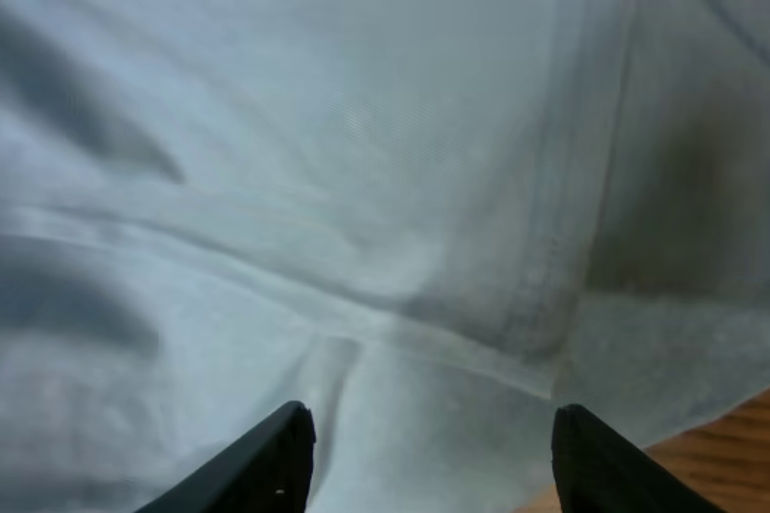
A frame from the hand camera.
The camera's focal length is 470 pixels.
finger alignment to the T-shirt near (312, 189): 0.037 metres left and 0.030 metres up
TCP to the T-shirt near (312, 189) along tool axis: 0.069 metres
